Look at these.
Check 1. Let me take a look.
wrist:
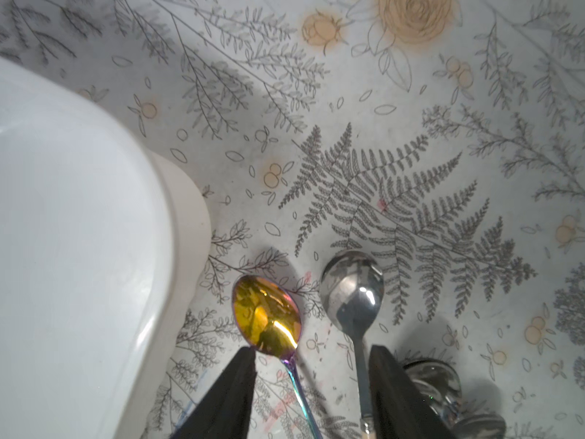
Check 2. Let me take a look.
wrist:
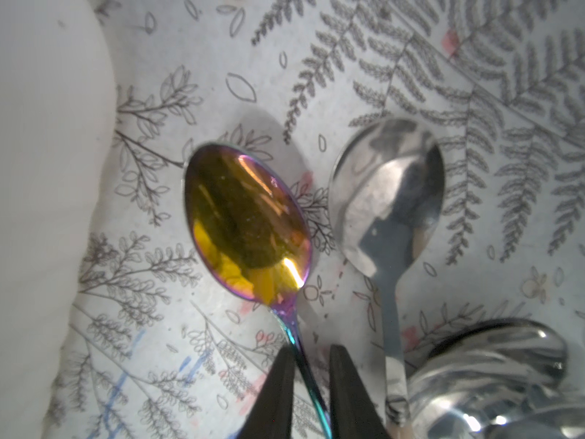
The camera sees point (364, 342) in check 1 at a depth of 14.5 cm.
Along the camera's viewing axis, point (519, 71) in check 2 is 7.1 cm out.
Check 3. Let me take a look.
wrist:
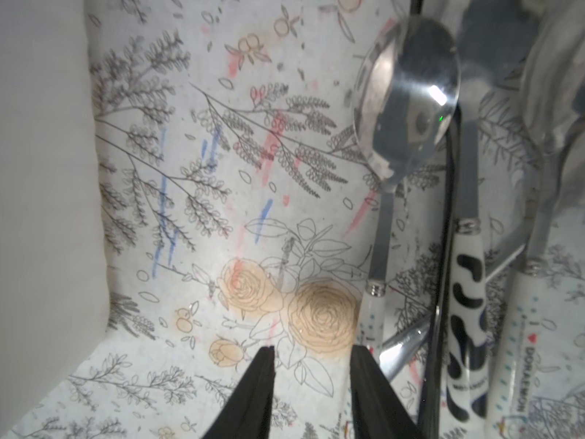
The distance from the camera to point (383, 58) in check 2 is 7.3 cm.
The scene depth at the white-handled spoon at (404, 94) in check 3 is 7.7 cm.
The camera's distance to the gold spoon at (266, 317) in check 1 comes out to 13.0 cm.
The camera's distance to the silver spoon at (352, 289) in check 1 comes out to 12.2 cm.
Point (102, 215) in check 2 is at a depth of 8.8 cm.
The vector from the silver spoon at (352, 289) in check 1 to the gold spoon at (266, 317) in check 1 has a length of 4.7 cm.
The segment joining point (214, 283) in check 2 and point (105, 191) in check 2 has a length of 4.5 cm.
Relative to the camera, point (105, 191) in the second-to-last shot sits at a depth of 8.6 cm.
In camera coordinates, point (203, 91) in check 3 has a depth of 10.9 cm.
